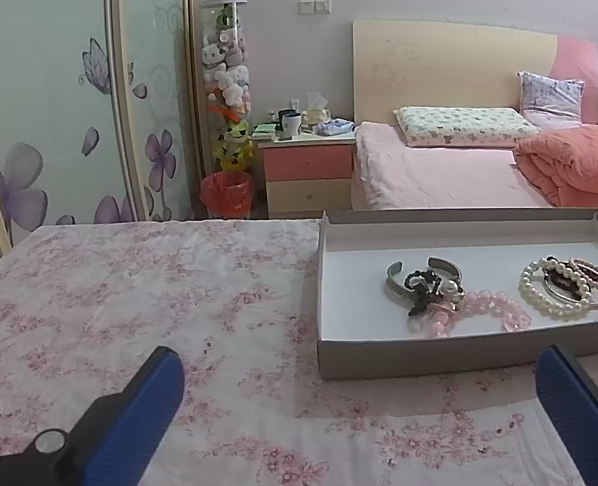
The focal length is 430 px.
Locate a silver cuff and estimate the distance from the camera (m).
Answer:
(398,276), 0.384 m

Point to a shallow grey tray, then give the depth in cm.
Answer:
(503, 360), 26.1 cm

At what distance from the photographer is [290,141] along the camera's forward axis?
202.7 cm

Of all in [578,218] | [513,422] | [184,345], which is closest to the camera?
[513,422]

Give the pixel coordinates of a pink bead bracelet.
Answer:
(492, 311)

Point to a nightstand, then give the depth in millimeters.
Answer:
[304, 168], 2082 millimeters

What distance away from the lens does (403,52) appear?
2063 millimetres

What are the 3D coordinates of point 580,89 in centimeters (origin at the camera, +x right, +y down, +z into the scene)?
(157.8, -88.8, 194.6)

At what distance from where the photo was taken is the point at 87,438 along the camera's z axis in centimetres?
6.9

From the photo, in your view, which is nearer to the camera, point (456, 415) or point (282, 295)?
point (456, 415)

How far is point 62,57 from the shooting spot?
42.63 inches

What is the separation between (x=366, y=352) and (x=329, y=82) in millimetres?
2180

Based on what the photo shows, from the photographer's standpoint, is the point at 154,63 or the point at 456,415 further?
the point at 154,63

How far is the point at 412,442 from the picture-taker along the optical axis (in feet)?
0.74

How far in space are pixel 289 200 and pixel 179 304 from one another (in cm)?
181.2

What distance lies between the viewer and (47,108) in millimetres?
1047

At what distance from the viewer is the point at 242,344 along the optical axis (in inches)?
12.52

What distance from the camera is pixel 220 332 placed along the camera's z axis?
1.089ft

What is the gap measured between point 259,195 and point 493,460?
83.18 inches

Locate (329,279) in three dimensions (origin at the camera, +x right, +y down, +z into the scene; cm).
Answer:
(2.8, 3.3, 38.7)

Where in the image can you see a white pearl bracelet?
[545,297]

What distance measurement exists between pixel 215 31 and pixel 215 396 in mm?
2104
